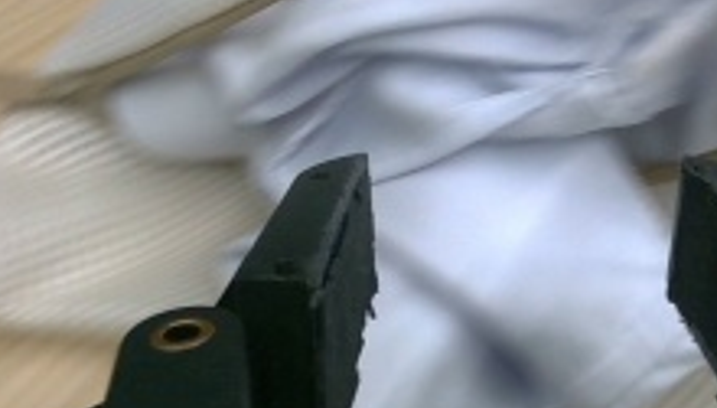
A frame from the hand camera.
Along the camera's viewing axis, the white garment at pixel (490, 181) is 5.3 in out.
Measured from the camera, point (425, 282) is 4.9 in away.
Between point (11, 181) and point (523, 354), the one closer to the camera is point (523, 354).
Of point (604, 112) and point (105, 337), the more remote from the camera is point (105, 337).
The distance of point (461, 292) from the white garment at pixel (490, 181) is about 1.0 in.
From the viewpoint of this photo, point (679, 37) is 4.8 in away.
The estimated distance from point (523, 354) to point (425, 282) is 0.8 in.
From the lens, point (461, 292) is about 4.8 in away.
